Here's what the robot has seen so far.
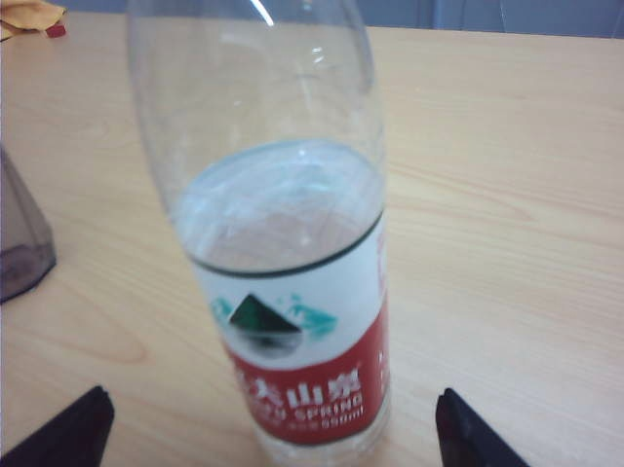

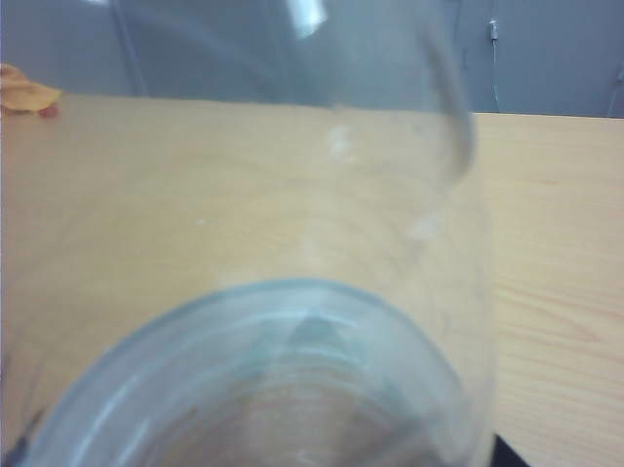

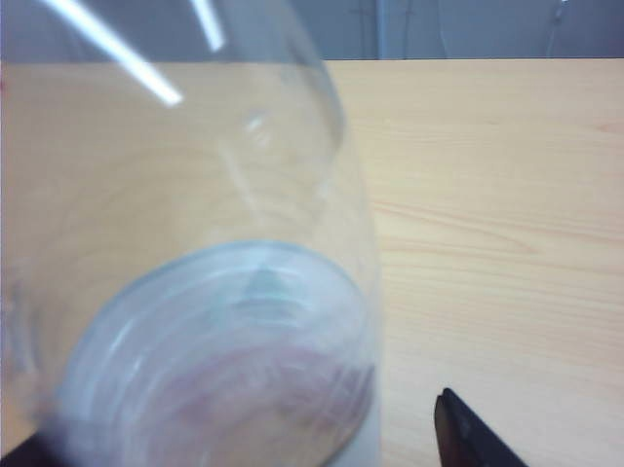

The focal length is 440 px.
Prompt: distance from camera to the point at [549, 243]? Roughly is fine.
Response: 29 cm

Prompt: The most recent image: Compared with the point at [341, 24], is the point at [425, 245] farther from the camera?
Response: No

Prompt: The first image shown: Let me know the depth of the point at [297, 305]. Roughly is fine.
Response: 11 cm

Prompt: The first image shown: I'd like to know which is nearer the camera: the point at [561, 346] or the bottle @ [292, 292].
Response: The bottle @ [292, 292]

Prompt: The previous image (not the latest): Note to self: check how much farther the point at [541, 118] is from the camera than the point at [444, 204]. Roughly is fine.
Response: 15 cm

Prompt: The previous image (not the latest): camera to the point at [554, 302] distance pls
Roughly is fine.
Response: 26 cm

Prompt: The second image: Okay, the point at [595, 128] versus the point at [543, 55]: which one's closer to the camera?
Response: The point at [595, 128]

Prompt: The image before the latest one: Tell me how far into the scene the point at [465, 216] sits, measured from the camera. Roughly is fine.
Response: 36 cm

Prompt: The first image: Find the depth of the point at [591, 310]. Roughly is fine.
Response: 24 cm

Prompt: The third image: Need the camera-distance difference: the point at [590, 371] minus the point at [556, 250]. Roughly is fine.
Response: -7 cm

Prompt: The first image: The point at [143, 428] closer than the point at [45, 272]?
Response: Yes

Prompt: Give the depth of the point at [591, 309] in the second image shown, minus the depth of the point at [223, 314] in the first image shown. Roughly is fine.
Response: 13 cm

